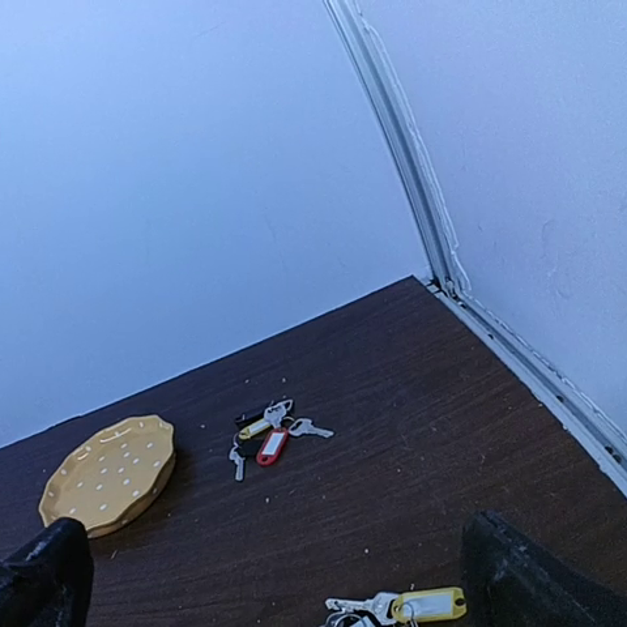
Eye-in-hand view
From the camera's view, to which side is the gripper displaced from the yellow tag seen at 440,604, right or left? left
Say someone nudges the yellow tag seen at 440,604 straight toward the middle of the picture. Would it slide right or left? left
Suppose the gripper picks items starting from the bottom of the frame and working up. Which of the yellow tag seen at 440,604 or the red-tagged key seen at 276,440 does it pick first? the yellow tag
